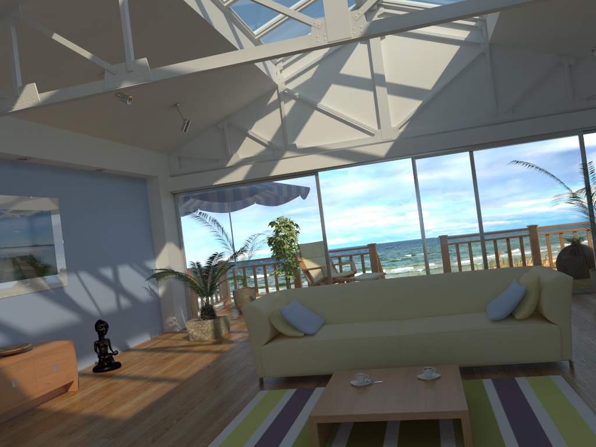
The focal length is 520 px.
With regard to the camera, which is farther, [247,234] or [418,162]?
[247,234]

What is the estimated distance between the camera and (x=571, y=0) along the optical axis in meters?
4.91

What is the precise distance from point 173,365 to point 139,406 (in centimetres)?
125

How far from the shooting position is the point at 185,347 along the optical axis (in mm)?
6011

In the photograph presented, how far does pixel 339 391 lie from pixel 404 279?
1.75 meters

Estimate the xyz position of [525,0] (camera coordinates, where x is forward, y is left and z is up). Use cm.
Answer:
(277, -122, 120)

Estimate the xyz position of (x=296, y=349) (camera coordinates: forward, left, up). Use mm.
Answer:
(3954, 11, -965)

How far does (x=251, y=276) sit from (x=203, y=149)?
1971 millimetres

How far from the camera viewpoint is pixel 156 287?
285 inches

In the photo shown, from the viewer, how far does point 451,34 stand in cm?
669

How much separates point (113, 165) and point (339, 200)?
8018mm

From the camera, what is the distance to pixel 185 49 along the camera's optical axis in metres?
5.14

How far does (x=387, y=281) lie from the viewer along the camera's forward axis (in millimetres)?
4567

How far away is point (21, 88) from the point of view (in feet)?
11.6

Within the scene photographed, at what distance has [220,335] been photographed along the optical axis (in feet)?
21.0

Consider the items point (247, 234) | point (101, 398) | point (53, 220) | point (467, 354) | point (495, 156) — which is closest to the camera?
point (467, 354)

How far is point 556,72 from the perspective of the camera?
640 cm

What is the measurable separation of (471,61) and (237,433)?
5.51 metres

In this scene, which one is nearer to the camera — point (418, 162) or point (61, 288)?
point (61, 288)

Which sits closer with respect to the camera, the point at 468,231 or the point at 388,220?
the point at 468,231

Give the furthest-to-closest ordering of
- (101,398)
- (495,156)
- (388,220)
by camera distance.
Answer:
(388,220), (495,156), (101,398)

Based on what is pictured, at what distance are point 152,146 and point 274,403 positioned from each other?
456 centimetres

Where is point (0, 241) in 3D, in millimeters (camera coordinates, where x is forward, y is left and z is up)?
(4684, 2702, -166)
